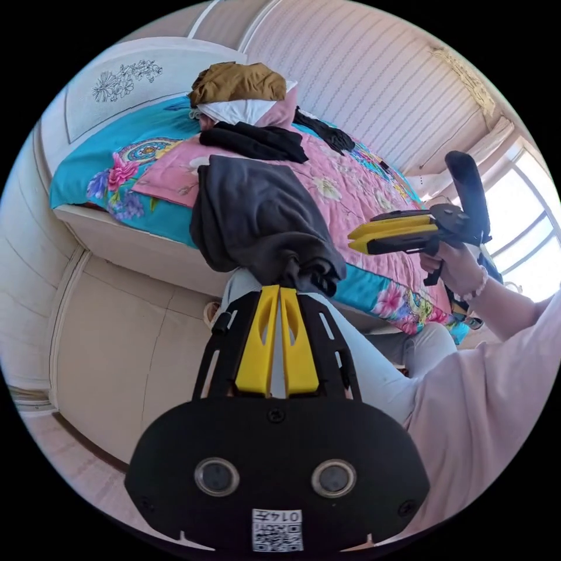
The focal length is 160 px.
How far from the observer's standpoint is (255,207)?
0.267m

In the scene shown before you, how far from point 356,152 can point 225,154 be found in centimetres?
113.0

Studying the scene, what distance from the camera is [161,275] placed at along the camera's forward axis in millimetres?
521

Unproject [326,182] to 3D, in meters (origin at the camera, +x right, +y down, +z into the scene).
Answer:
(0.132, -0.314, 0.431)

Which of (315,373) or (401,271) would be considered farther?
(401,271)

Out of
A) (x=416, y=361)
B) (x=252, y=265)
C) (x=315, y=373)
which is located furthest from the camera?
(x=416, y=361)

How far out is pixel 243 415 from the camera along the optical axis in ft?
0.147

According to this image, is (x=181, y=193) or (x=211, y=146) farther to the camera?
(x=211, y=146)

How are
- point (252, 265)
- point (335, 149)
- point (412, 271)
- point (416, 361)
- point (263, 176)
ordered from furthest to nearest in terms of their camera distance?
point (335, 149), point (412, 271), point (416, 361), point (263, 176), point (252, 265)

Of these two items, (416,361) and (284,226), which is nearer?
(284,226)

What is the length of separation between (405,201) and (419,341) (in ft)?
3.179

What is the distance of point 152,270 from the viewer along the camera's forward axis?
0.488 metres

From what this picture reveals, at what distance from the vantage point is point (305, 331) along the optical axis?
84mm

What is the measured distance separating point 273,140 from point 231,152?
124 mm

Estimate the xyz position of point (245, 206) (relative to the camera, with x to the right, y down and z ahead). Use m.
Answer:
(-0.064, -0.135, 0.258)

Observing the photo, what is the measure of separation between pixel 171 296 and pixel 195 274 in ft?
1.314

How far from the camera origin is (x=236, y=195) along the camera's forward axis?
252 millimetres

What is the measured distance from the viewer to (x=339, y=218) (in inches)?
15.20

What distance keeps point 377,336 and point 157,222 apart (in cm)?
89.8

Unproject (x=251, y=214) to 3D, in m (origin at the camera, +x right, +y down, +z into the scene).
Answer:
(-0.054, -0.121, 0.261)

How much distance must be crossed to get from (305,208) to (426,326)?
634 millimetres

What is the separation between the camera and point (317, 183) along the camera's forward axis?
0.410 meters

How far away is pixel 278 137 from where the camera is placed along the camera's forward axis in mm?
352
